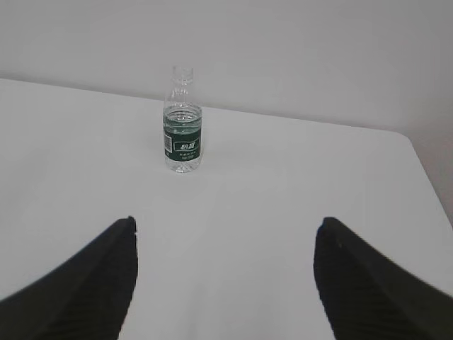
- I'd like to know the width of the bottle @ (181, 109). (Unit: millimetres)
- Close to 57 millimetres.
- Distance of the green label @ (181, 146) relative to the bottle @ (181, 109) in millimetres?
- 61 millimetres
